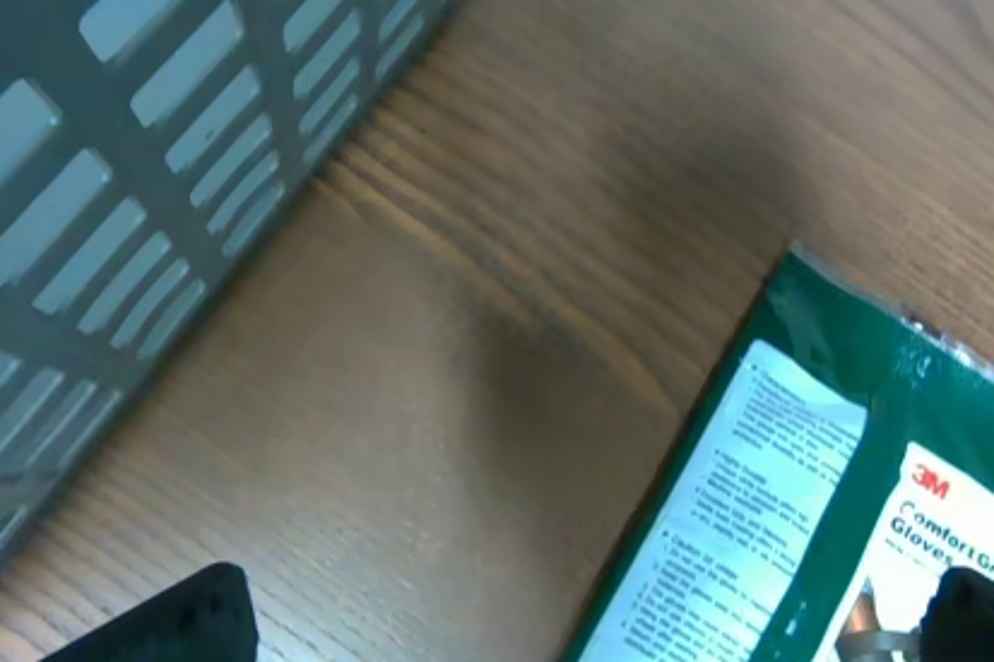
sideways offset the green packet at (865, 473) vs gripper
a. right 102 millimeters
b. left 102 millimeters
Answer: a
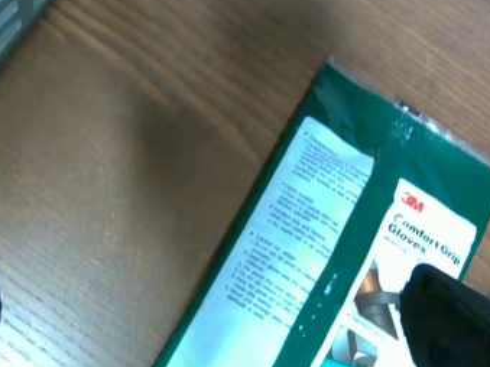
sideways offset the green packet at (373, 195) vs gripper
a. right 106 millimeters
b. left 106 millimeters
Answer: a
